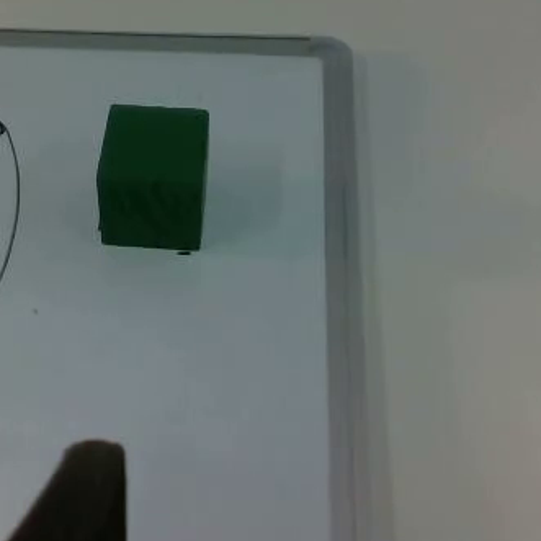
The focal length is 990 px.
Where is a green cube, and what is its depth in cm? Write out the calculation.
Pixel: (154, 147)
Edge pixels: (146, 247), (156, 109)
Size in pixels = sqrt((156 - 146)^2 + (247 - 109)^2) = 138 px
Actual size ≈ 6.7 cm
Distance from the camera = focal length * actual size / size in pixels = 990 * 6.7 / 138 = 48.1 cm
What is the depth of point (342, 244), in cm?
48.7
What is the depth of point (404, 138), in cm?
53.6
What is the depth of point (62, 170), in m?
0.524
